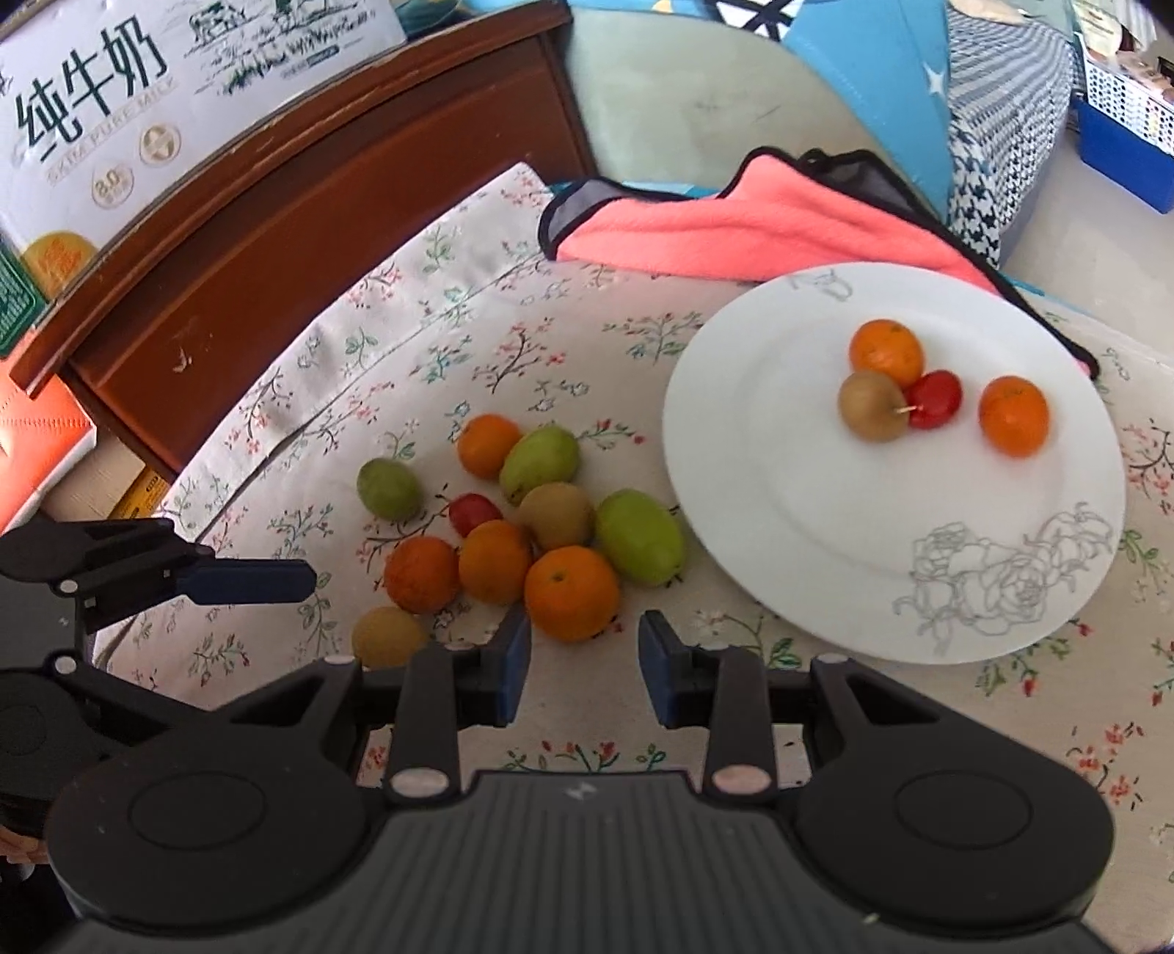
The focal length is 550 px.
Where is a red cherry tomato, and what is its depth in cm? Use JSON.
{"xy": [935, 395], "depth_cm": 17.8}
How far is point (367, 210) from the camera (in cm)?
33.0
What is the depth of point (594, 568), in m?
0.179
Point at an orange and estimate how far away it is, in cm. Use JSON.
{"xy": [572, 588], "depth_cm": 17.6}
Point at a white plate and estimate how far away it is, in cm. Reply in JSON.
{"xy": [919, 548], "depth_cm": 16.5}
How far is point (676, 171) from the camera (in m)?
0.392
